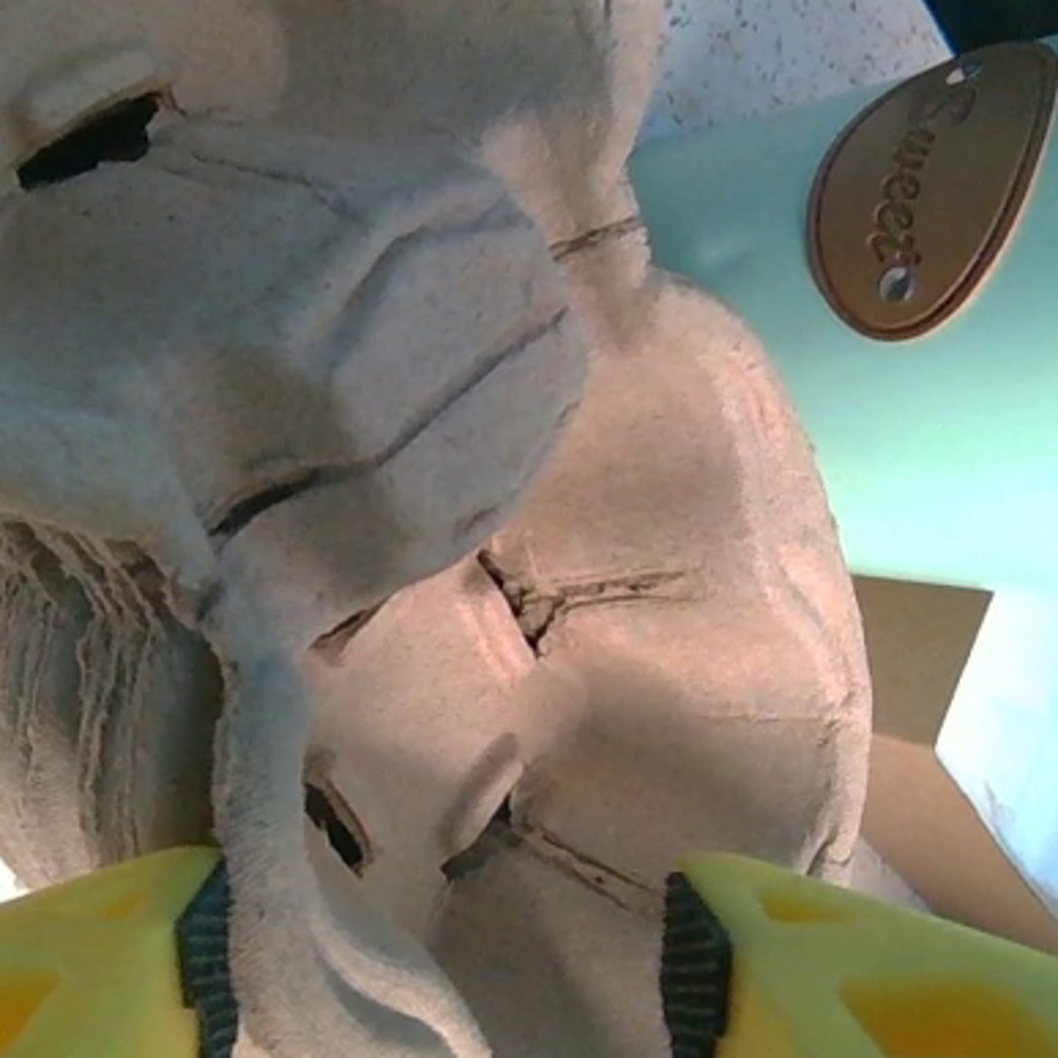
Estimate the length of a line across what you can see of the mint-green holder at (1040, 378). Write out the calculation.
True span ≈ 9.6 cm
Edges: (971, 53), (971, 586)
Span in pixels = 586 - 53 = 533 px
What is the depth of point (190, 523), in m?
0.088
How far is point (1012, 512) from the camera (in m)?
0.176
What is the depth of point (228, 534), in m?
0.093
